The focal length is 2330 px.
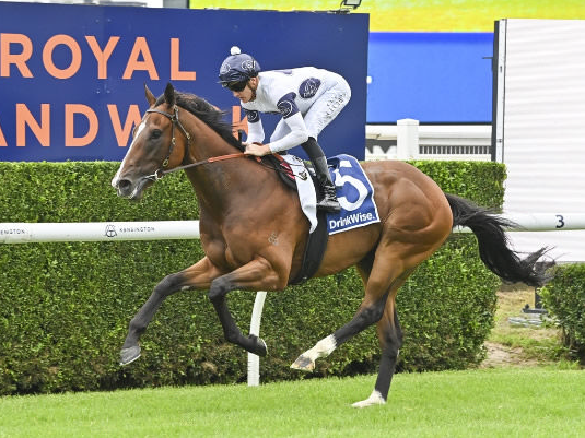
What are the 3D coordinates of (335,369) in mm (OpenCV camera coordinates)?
(285, 1008, 15539)

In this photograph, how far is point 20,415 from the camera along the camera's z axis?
38.1ft

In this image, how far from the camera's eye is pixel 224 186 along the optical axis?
461 inches

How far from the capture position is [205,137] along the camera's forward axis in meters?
11.8

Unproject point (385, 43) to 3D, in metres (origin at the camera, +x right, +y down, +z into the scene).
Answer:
(1.18, -2.23, 29.42)

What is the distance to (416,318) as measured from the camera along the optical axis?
612 inches

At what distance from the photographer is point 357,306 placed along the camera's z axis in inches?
603

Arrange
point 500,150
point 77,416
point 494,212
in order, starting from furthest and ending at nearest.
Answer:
point 500,150, point 494,212, point 77,416

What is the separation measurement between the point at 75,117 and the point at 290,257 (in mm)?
3704

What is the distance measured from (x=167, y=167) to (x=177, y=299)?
2.98 m

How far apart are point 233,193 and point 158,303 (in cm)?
68

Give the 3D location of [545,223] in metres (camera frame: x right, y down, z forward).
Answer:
(1.62, 0.03, 14.89)

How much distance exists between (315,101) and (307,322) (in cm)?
282

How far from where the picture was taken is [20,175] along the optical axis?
13.5 metres

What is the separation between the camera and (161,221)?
13.9m

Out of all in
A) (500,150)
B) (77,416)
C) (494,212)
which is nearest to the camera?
(77,416)

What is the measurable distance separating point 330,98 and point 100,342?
2.44 metres

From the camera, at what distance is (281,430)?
416 inches

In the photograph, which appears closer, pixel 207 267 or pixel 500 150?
pixel 207 267

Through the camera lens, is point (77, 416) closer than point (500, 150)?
Yes

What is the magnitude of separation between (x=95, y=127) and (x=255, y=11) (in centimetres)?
146

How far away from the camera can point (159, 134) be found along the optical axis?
37.4ft

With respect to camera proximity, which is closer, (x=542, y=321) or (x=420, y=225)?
(x=420, y=225)
